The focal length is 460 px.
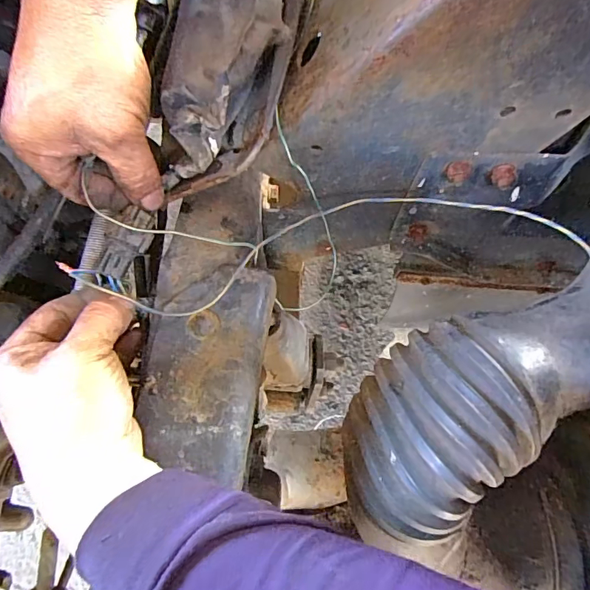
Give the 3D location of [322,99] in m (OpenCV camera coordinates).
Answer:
(0.016, -0.120, 0.283)

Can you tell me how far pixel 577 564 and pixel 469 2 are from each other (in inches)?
13.61

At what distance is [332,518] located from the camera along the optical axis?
505 millimetres

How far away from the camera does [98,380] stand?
0.240m

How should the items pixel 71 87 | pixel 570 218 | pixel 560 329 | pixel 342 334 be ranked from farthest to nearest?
pixel 342 334 > pixel 570 218 > pixel 560 329 > pixel 71 87

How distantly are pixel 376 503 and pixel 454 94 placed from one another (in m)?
0.253

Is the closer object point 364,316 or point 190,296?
point 190,296

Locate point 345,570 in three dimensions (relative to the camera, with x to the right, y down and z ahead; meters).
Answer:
(0.021, 0.115, 0.191)

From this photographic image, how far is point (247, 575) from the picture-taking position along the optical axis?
0.189m

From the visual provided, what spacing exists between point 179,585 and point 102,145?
0.721 ft

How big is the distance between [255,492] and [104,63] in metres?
0.287

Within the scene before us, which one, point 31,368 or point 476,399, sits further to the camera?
point 476,399

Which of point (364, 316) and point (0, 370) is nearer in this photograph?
point (0, 370)

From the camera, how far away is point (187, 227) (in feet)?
1.117

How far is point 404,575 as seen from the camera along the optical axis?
19.1cm

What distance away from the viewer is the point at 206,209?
0.345 meters

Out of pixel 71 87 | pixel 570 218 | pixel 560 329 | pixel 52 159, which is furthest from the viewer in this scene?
pixel 570 218

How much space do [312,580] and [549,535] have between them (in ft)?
0.713

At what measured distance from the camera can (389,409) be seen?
31.2cm

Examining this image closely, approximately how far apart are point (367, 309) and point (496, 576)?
694 millimetres

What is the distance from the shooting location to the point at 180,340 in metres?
0.304

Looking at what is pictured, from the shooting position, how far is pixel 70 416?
231 millimetres

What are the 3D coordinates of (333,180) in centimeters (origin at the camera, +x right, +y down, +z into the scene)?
(2.9, -8.8, 35.6)
